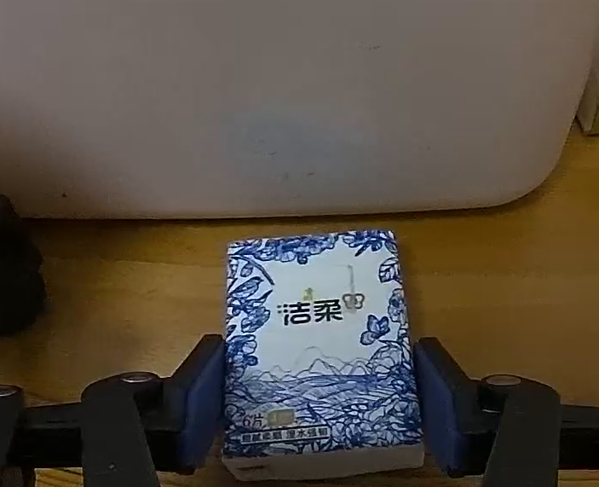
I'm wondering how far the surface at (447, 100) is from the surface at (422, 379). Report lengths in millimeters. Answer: 70 millimeters
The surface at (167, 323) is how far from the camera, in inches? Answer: 7 inches
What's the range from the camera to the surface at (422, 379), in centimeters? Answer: 13 centimeters
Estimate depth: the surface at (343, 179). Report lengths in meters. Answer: 0.18 meters
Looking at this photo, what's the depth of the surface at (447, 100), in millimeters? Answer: 153 millimeters
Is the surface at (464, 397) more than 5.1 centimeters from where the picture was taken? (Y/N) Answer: Y
